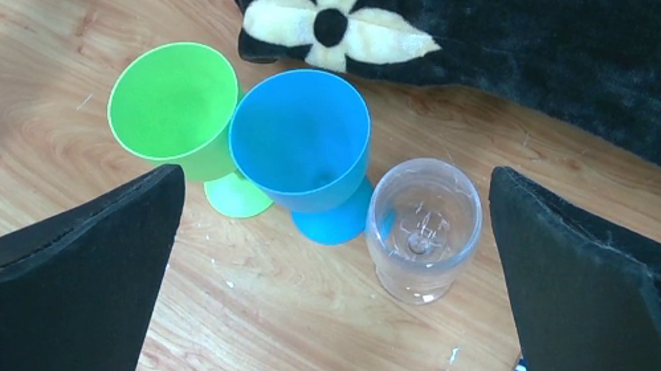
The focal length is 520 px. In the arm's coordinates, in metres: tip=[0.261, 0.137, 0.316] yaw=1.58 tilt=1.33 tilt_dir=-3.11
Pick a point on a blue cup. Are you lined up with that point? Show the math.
Blue cup: pixel (300, 134)
Going straight down, the gripper lands at: (373, 300)
Gap right in the image ≈ -0.045 m
Gap up in the image ≈ 0.096 m
Image right, in the arm's axes = (cos(yaw), sin(yaw)) = (cos(1.58), sin(1.58)) = (-0.009, 1.000)
Image up, in the arm's axes = (-sin(yaw), cos(yaw)) = (-1.000, -0.009)
Move = gap right × image right + gap up × image up = -0.045 × (-0.009, 1.000) + 0.096 × (-1.000, -0.009) = (-0.096, -0.046) m
Target = tip + move = (0.261, 0.137) + (-0.096, -0.046) = (0.165, 0.091) m
Distance to move = √((-0.096)² + (-0.046)²) = 0.106 m
Lined up (within 0.02 m)? 0.106 ≥ 0.02, so no
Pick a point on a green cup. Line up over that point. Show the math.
Green cup: pixel (176, 96)
Going straight down, the gripper lands at: (373, 300)
Gap right in the image ≈ -0.136 m
Gap up in the image ≈ 0.126 m
Image right, in the arm's axes = (cos(yaw), sin(yaw)) = (cos(1.58), sin(1.58)) = (-0.009, 1.000)
Image up, in the arm's axes = (-sin(yaw), cos(yaw)) = (-1.000, -0.009)
Move = gap right × image right + gap up × image up = -0.136 × (-0.009, 1.000) + 0.126 × (-1.000, -0.009) = (-0.125, -0.137) m
Target = tip + move = (0.261, 0.137) + (-0.125, -0.137) = (0.136, 0.000) m
Distance to move = √((-0.125)² + (-0.137)²) = 0.185 m
Lined up before moving (within 0.02 m)? 0.185 ≥ 0.02, so no
